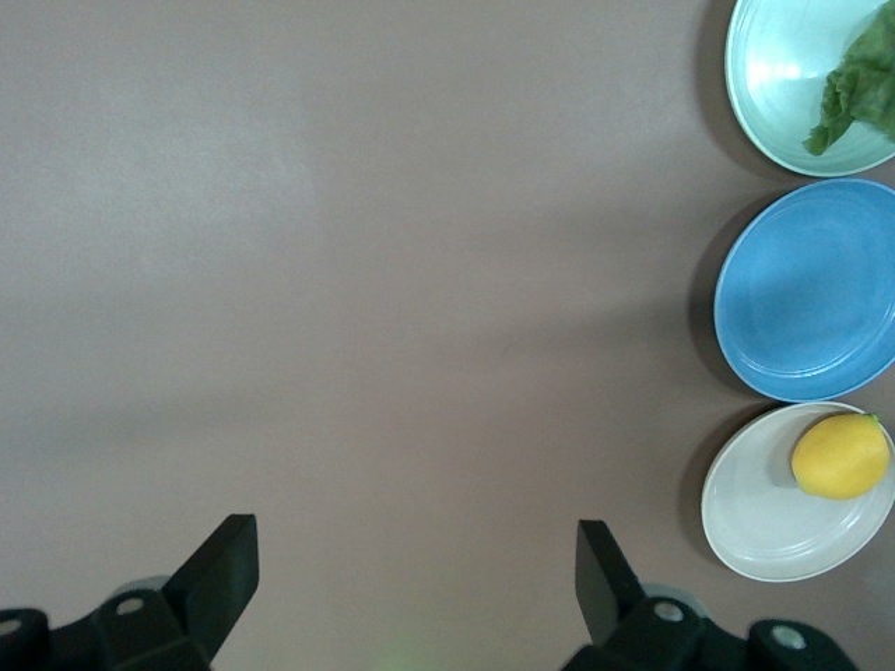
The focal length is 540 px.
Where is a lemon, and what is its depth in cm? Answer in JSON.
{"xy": [839, 456], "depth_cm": 47.7}
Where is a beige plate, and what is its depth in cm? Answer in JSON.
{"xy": [761, 524], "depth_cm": 54.2}
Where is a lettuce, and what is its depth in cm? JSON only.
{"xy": [856, 87], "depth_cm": 42.6}
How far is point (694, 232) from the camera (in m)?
0.467
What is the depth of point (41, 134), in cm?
41.1
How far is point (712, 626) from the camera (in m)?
0.105
